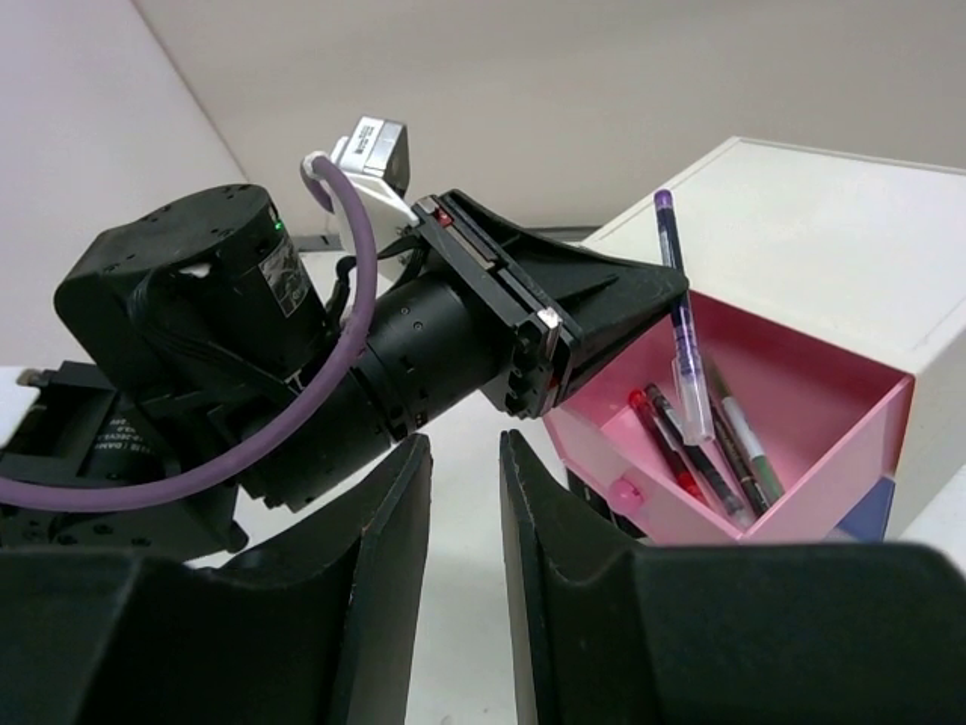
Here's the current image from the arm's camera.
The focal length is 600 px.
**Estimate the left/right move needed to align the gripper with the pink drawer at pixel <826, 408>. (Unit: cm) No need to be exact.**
I need to move sideways to line up with the pink drawer at pixel <826, 408>, and the move is 20 cm to the right.

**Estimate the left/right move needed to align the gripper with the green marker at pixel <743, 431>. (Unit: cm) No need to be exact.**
I need to move sideways to line up with the green marker at pixel <743, 431>, and the move is 16 cm to the right.

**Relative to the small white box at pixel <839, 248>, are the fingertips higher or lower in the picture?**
In the picture, the fingertips appear lower than the small white box at pixel <839, 248>.

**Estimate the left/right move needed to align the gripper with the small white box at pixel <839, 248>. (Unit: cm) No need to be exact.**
I need to move sideways to line up with the small white box at pixel <839, 248>, and the move is 21 cm to the right.

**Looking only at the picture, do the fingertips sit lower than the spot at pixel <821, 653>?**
No.

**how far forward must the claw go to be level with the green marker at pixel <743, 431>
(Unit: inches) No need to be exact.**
The green marker at pixel <743, 431> lies ahead of the gripper tips, along the gripper axis, by 4 in.

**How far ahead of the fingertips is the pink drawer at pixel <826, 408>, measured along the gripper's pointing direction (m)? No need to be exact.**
The remaining forward travel before the fingers are even with the pink drawer at pixel <826, 408> is 0.11 m.

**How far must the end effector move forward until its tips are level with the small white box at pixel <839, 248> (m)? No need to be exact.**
In the gripper's forward direction, the gap from the tips to the small white box at pixel <839, 248> measures 0.19 m.

